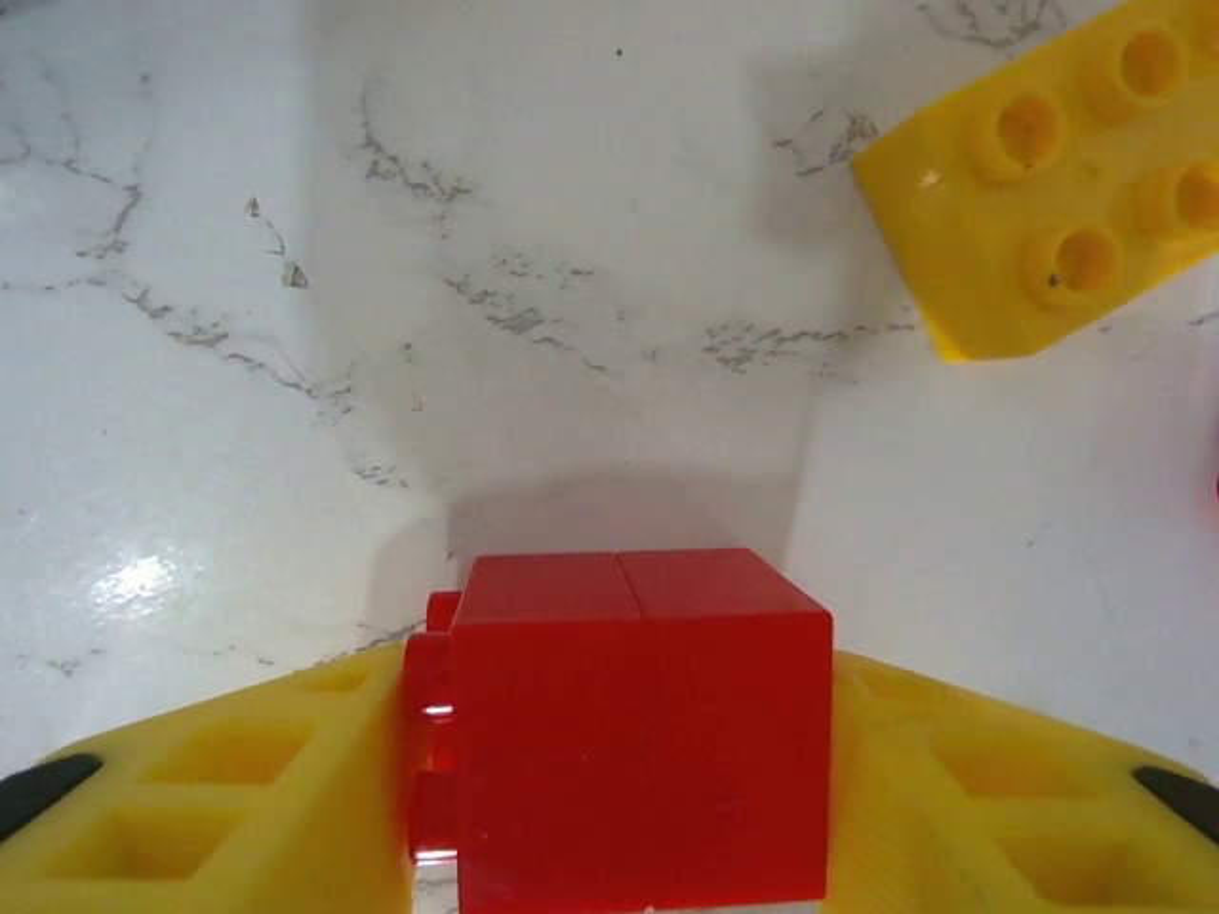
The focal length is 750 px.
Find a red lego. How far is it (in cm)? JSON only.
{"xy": [619, 734], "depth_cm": 7.6}
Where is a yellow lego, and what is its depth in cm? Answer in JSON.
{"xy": [1067, 191], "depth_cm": 8.6}
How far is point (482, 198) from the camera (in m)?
0.098
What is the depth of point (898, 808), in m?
0.062
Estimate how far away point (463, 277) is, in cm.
9.9
